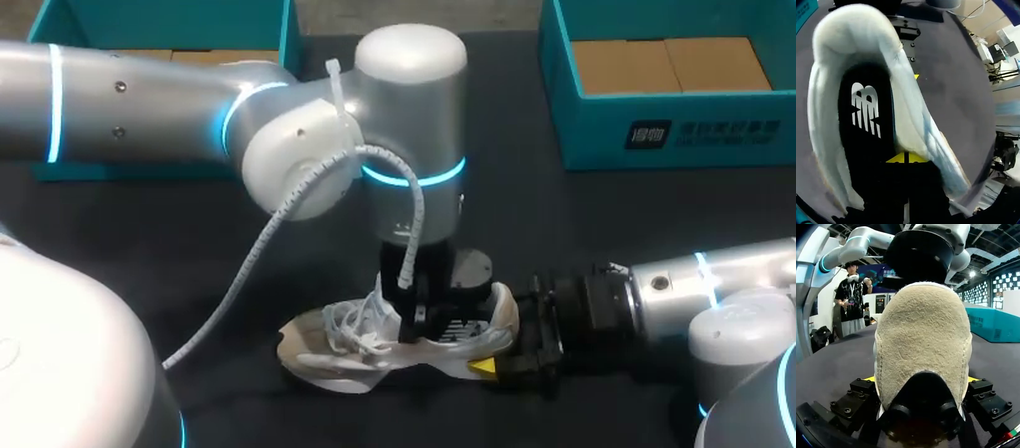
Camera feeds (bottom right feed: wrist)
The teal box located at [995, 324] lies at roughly twenty-eight centimetres from the camera.
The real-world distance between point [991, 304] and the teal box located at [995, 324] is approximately six hundred fifty-seven centimetres.
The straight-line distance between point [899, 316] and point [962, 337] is four centimetres.
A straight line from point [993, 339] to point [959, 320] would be forty centimetres long.
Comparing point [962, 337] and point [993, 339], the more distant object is point [993, 339].
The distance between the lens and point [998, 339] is twenty-nine centimetres.
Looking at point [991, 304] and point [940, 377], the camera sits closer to point [940, 377].
